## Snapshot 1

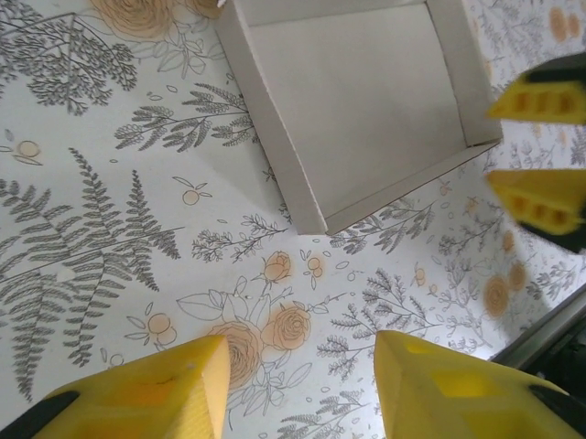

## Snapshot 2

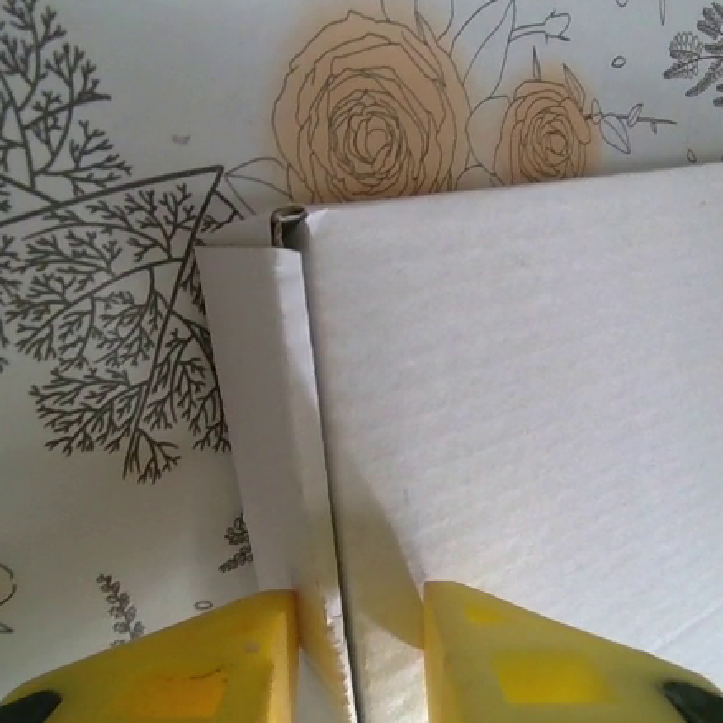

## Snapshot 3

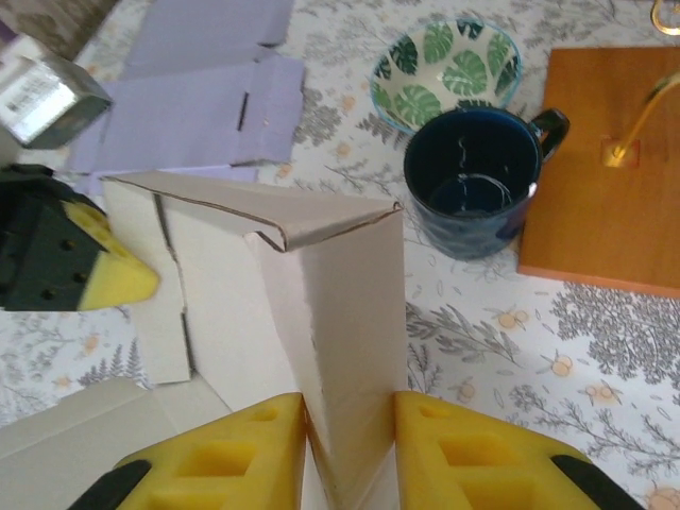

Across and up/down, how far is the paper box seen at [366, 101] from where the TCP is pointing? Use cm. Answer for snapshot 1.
4.8 centimetres to the right and 3.6 centimetres up
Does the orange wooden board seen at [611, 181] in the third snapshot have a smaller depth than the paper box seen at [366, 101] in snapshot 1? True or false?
False
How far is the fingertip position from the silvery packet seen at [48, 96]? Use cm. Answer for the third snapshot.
20.2 centimetres
